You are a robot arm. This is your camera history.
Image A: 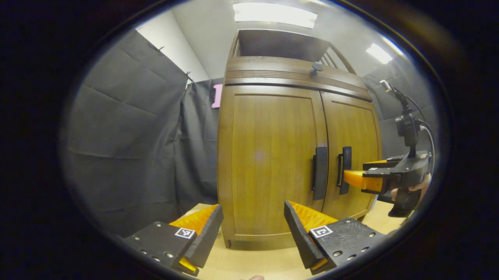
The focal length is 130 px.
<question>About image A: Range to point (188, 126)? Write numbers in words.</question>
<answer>Ninety-eight centimetres.</answer>
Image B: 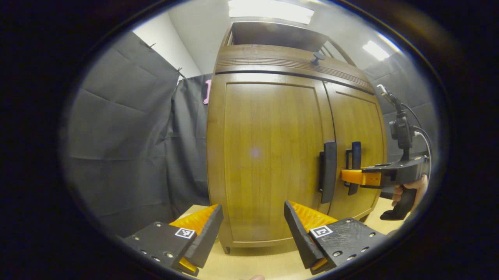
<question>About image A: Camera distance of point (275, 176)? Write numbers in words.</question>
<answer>Twenty-four centimetres.</answer>
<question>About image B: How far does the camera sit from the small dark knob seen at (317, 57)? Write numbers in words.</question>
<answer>Twenty centimetres.</answer>
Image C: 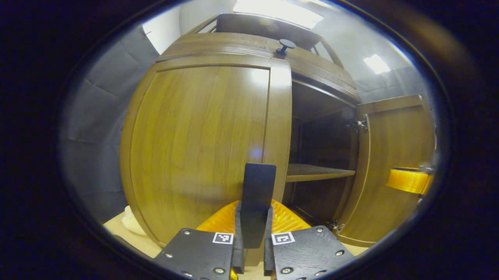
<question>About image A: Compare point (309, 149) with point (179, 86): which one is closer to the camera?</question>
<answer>Point (309, 149).</answer>
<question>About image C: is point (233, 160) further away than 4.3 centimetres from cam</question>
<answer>Yes.</answer>
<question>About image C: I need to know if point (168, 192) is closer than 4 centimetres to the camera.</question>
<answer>No.</answer>
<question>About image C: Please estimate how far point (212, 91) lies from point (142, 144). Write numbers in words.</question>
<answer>Seven centimetres.</answer>
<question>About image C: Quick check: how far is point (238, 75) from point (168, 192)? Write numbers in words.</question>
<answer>Eleven centimetres.</answer>
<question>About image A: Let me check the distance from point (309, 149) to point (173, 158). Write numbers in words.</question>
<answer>Ninety-six centimetres.</answer>
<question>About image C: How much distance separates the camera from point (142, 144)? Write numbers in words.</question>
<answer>Seven centimetres.</answer>
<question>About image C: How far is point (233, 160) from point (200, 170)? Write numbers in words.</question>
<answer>Two centimetres.</answer>
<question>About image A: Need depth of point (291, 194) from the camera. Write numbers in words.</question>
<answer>Twenty-four centimetres.</answer>
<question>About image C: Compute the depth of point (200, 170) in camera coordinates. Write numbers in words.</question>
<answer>Seven centimetres.</answer>
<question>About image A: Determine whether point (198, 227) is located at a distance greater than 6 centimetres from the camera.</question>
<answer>Yes.</answer>
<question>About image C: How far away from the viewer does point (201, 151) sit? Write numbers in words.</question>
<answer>Seven centimetres.</answer>
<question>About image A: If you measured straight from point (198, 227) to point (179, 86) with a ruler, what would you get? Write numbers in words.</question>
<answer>One hundred thirty-nine centimetres.</answer>
